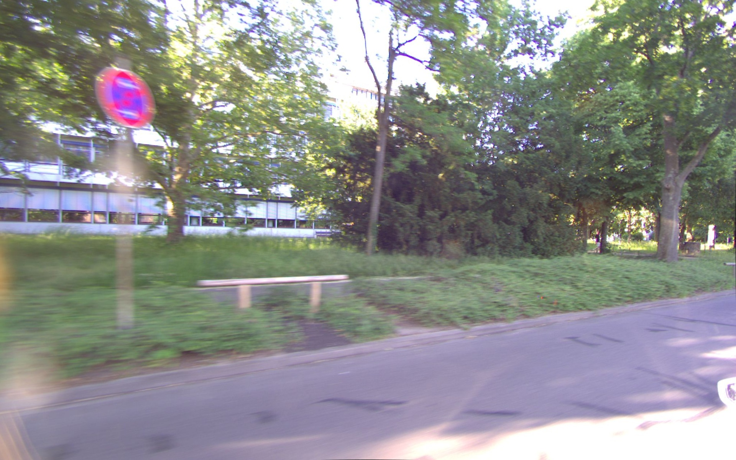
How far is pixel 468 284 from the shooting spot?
25.5 feet

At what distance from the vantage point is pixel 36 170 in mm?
33513

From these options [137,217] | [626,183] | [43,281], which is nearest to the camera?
[43,281]

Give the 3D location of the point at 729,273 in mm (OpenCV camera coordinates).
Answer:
(11849, 1292, 12474)

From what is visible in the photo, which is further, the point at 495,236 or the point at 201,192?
the point at 495,236

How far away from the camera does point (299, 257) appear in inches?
474

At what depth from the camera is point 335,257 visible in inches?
479

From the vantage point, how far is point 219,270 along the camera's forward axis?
10.1m

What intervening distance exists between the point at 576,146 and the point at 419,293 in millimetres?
13399

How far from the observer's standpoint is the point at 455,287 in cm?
761

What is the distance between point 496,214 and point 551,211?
2.45 m

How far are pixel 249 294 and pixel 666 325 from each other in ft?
25.8

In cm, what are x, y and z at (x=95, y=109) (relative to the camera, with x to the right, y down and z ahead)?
(-283, -122, 388)

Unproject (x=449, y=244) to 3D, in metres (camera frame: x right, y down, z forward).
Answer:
(3.00, 0.42, 14.47)

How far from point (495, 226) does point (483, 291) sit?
9.65 metres

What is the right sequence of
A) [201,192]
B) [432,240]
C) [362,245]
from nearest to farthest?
[201,192] → [432,240] → [362,245]

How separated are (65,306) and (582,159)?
1830cm

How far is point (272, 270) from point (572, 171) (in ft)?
44.9

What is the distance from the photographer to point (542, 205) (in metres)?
17.2

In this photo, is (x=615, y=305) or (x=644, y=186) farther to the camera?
(x=644, y=186)

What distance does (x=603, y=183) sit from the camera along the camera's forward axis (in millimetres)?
17601

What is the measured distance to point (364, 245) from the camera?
13.4m

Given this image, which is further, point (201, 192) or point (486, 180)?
point (486, 180)
